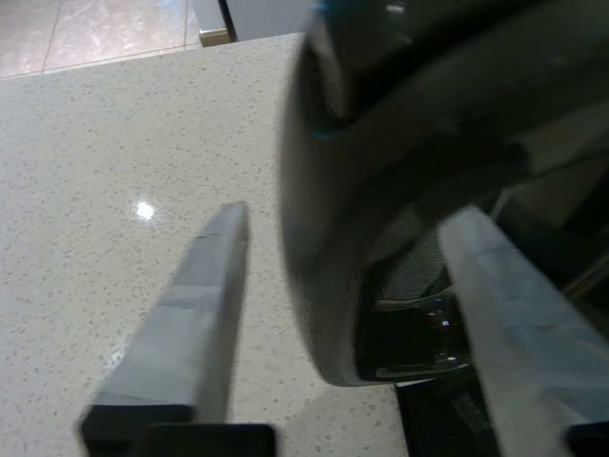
Measured from the camera, pixel (x=105, y=315) is thirty centimetres away.
The distance from the camera to pixel (x=150, y=182) comes out to thirty-five centimetres.
Pixel (x=150, y=182) lies at a distance from pixel (x=307, y=371) of about twenty centimetres.
The distance from the camera to pixel (x=268, y=30) comes out to one hundred forty-eight centimetres.
Along the camera's viewing axis, pixel (x=64, y=165) is thirty-eight centimetres out.
Measured from the camera, pixel (x=266, y=197) is thirty-three centimetres away.
